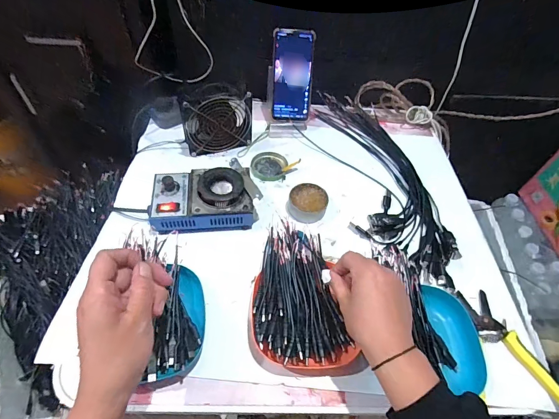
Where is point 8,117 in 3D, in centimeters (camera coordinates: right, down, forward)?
(-78.4, -26.7, 97.2)

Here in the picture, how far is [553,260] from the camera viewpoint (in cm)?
87.1

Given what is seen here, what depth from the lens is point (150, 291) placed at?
0.307 meters

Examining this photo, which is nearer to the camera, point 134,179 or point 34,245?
point 134,179

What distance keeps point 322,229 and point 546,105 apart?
1.955ft

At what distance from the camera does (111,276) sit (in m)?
0.297

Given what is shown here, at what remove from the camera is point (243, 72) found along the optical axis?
677 millimetres

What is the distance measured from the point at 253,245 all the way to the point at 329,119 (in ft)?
1.116

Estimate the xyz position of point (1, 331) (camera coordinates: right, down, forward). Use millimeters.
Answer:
(-565, 248, 684)

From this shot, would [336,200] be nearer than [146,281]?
No

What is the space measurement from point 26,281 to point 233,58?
651 millimetres

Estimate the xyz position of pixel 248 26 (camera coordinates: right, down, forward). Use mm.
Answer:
(-59, -345, 633)

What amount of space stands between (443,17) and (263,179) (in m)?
0.479

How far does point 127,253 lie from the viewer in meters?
0.318

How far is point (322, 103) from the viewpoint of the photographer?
733 millimetres

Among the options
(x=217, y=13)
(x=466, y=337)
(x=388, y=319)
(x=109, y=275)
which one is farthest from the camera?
(x=217, y=13)

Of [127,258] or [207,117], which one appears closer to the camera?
[127,258]

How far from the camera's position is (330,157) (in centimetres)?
63.3

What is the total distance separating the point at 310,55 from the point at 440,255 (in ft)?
1.389

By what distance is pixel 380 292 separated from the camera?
1.105ft

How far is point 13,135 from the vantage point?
102.8cm

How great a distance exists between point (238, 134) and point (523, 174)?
2.918 ft

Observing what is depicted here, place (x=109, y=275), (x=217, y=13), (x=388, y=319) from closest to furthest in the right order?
(x=109, y=275)
(x=388, y=319)
(x=217, y=13)
